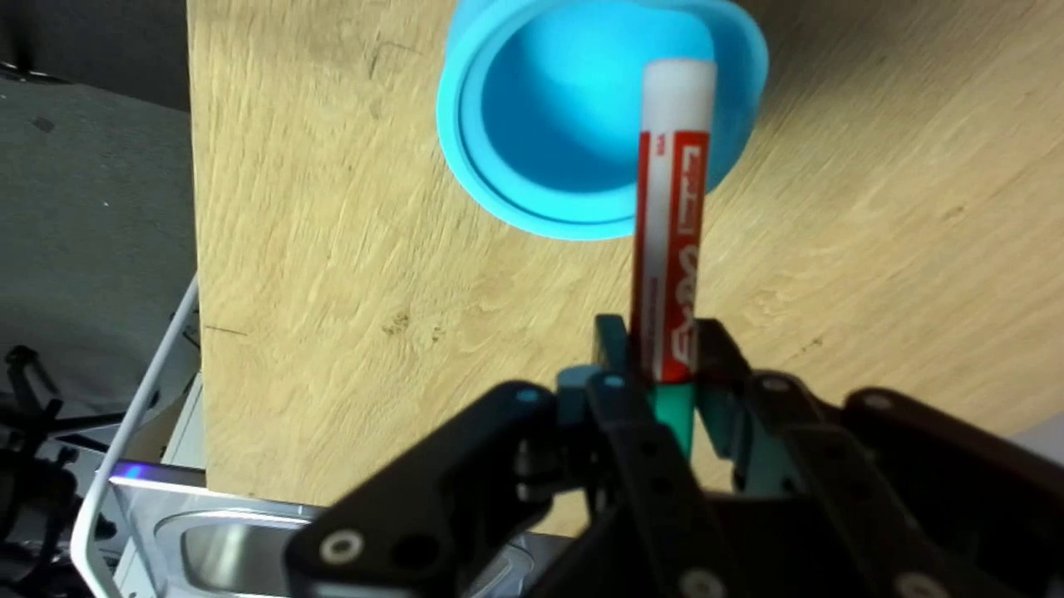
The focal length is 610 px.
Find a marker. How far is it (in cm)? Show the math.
Position in the image: (677, 80)
Edge pixels: (661, 383), (681, 59)
Size in pixels = √((681 - 661)² + (383 - 59)²) = 325 px
Real size ≈ 7.5 cm
Depth = focal length · real size / size in pixels = 610 · 7.5 / 325 = 14.1 cm
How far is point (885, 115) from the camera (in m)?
0.275
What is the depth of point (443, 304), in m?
0.370
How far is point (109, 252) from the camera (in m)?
1.547
